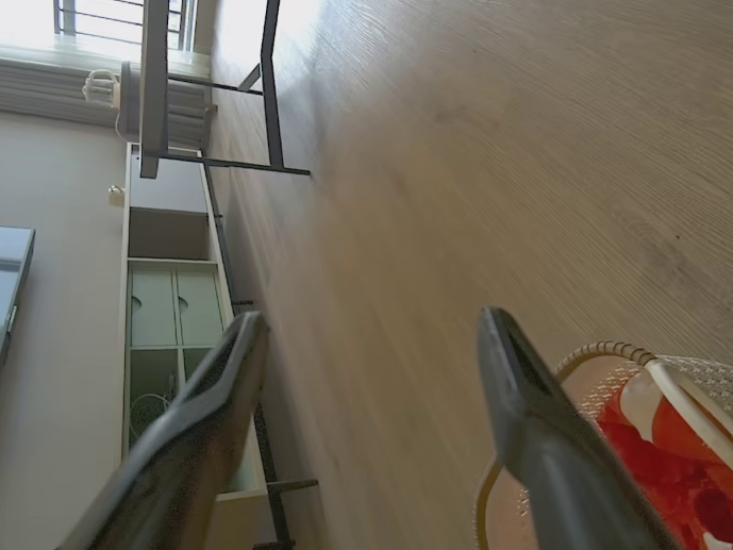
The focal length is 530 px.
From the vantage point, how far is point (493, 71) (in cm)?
75.0

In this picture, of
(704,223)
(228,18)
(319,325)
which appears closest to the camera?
(704,223)

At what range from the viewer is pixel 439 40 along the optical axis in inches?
34.83

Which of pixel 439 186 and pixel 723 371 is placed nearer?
pixel 723 371

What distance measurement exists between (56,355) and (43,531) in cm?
66.0

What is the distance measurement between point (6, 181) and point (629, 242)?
3.019 m

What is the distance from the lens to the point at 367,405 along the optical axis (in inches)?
44.83

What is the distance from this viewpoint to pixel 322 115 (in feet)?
4.662

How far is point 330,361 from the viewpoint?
135.2 cm

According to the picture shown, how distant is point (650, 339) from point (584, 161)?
21.1 centimetres

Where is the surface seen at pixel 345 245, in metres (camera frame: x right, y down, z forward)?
(-0.051, -0.072, 1.263)

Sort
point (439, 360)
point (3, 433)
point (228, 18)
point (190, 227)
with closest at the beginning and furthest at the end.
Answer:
point (439, 360) → point (3, 433) → point (190, 227) → point (228, 18)

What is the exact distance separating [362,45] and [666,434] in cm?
104.1

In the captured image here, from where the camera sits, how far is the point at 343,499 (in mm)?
1266

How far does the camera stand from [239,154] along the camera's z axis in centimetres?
245.0

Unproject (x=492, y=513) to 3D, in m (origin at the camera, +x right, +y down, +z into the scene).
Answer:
(0.114, 0.216, 0.492)

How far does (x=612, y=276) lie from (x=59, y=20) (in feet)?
12.552

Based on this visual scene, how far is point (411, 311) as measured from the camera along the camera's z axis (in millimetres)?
963

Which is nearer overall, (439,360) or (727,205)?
(727,205)

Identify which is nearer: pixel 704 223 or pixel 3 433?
pixel 704 223

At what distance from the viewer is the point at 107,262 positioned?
2389 mm

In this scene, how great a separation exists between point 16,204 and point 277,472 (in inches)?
74.16

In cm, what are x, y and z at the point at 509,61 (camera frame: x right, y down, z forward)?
(20.1, -30.0, 71.9)
